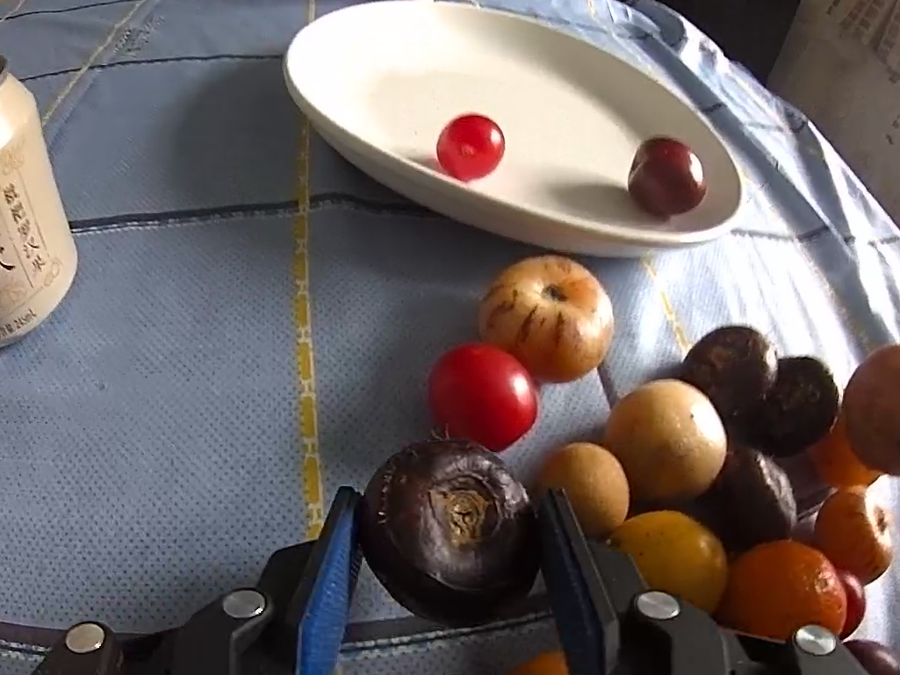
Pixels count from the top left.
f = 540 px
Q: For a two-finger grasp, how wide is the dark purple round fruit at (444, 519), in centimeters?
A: 3.6cm
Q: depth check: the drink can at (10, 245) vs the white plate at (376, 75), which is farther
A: the white plate
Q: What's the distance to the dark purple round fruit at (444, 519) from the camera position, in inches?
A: 4.3in
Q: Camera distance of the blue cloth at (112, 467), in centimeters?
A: 13.6cm
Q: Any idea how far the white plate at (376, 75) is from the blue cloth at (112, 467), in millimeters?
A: 251mm
